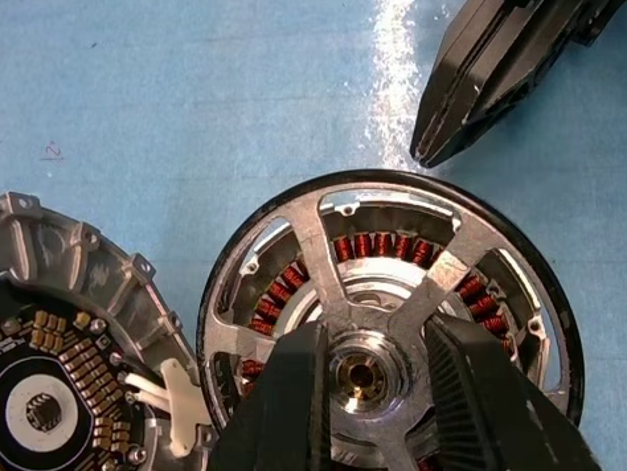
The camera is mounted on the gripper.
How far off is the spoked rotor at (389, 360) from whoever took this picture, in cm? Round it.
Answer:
Maybe 10 centimetres.
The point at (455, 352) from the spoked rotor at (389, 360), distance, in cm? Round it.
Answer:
Roughly 2 centimetres.
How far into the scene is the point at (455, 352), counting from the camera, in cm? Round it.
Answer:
Looks like 8 centimetres.
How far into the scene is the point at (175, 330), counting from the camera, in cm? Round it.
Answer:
14 centimetres from the camera.
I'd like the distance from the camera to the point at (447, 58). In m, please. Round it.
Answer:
I'd say 0.16 metres.
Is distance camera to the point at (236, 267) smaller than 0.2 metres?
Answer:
yes
